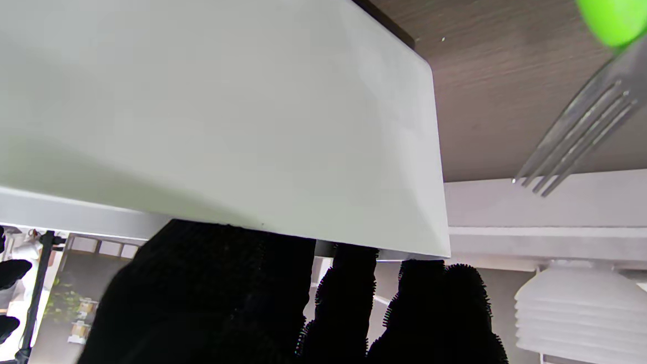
[request] From the camera's point of view, is pixel <465, 99> or the metal fork near <583, 125> farther away?
[reply] Probably pixel <465, 99>.
[request] What's the straight distance from the metal fork near <583, 125> over to pixel <615, 115>? A rough figure will do.
[reply] Close to 1 centimeter.
[request] Pixel <246, 199> — depth? A rough figure will do.
[reply] I'd estimate 7 centimeters.
